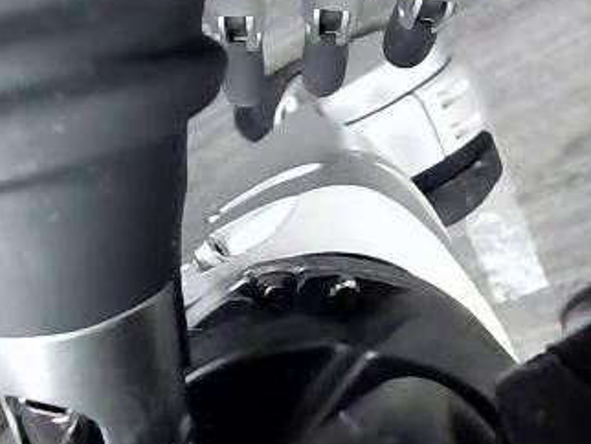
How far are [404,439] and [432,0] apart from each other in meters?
0.10

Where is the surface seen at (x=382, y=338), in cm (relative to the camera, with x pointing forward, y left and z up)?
(14.2, -2.2, -2.9)

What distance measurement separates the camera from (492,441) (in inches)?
3.69

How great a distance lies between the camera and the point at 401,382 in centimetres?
11.9

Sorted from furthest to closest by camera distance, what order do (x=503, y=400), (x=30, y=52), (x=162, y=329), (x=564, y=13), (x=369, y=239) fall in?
(x=564, y=13) → (x=369, y=239) → (x=503, y=400) → (x=162, y=329) → (x=30, y=52)

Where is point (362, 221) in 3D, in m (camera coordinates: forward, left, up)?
(0.209, -0.024, 0.000)

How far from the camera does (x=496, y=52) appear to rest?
1.870 ft

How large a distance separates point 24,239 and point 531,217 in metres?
0.63

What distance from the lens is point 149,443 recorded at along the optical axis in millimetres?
66

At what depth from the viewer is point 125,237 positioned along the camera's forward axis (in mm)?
51

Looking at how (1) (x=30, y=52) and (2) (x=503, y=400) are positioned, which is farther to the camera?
(2) (x=503, y=400)

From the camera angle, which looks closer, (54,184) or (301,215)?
(54,184)

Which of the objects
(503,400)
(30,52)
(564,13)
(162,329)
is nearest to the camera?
(30,52)

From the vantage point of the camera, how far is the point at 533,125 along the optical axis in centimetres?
58.7

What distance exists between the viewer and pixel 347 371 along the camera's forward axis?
131mm

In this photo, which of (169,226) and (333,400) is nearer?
(169,226)

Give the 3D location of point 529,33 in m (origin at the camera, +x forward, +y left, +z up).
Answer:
(0.560, -0.220, 0.178)

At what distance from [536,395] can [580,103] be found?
556 mm

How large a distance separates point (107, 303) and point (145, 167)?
0.049 ft

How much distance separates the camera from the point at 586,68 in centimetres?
56.3

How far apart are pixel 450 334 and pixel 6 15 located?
136 millimetres

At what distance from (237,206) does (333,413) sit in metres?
0.12

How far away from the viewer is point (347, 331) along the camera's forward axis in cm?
14.4
